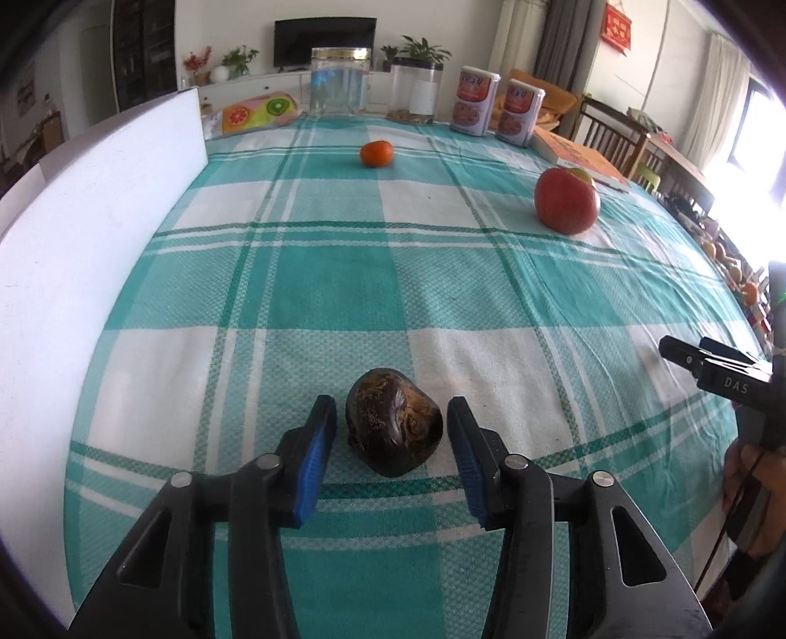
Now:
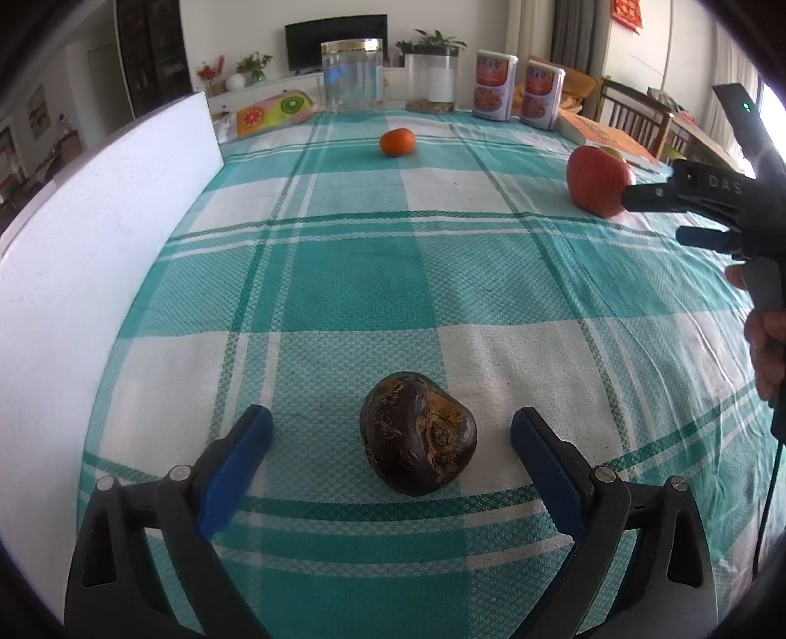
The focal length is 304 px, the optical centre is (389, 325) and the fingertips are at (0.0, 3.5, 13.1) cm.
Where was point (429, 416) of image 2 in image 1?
[406, 409]
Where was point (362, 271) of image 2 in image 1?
[341, 276]
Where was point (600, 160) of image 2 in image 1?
[567, 183]
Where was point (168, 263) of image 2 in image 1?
[154, 257]
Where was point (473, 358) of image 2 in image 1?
[439, 357]
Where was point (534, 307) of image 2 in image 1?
[494, 315]
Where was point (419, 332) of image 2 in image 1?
[391, 333]
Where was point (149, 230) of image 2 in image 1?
[136, 224]
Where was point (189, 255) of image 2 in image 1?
[176, 251]
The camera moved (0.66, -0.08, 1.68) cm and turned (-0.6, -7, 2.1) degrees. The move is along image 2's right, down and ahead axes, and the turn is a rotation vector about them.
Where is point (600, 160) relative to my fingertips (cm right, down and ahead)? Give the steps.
In image 1: (567, 183)
Lens distortion: too large to triangulate
Depth by eye ≈ 17.4 cm
Right of the camera ≈ 17.1 cm
Down from the camera ≈ -13.3 cm
Offset = (right, down, depth) − fingertips = (17.1, -13.3, 17.4) − (0.0, 3.5, 13.1) = (17.1, -16.8, 4.3) cm
Would closing now pinch that exact spot? no
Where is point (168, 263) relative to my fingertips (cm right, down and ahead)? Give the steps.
In image 1: (154, 257)
Lens distortion: too large to triangulate
Depth by eye ≈ 17.4 cm
Right of the camera ≈ -16.0 cm
Down from the camera ≈ -4.5 cm
Offset = (right, down, depth) − fingertips = (-16.0, -4.5, 17.4) − (0.0, 3.5, 13.1) = (-16.0, -8.0, 4.3) cm
Would closing now pinch that exact spot? no
